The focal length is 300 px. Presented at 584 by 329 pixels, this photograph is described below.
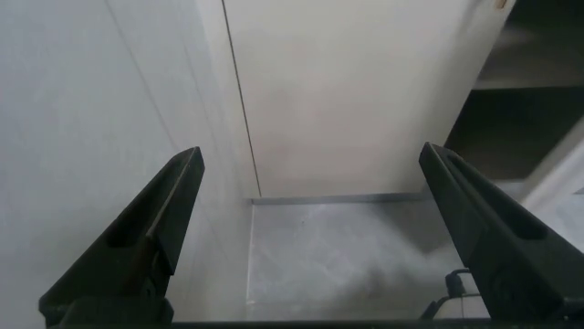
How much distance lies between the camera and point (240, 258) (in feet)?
2.019

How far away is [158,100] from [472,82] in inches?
19.15

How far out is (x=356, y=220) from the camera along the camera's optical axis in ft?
2.606

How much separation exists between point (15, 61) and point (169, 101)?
142 millimetres

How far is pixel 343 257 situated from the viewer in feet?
2.403

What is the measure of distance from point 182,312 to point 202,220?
10.0cm

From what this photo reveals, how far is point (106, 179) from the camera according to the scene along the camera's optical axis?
0.168 m

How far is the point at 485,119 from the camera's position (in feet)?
1.859

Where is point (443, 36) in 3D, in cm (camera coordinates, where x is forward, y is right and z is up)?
(41.7, 21.5, 18.5)

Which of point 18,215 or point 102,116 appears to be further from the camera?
point 102,116

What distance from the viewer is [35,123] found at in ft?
0.396

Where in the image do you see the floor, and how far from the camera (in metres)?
[338, 265], 0.719 metres

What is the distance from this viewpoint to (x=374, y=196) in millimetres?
829

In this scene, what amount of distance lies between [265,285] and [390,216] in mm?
375

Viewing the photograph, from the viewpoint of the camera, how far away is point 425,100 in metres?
0.507

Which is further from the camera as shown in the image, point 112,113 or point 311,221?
point 311,221

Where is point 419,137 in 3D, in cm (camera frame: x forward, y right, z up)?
(57.9, 25.0, 5.7)

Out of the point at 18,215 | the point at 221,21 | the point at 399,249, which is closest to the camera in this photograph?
the point at 18,215
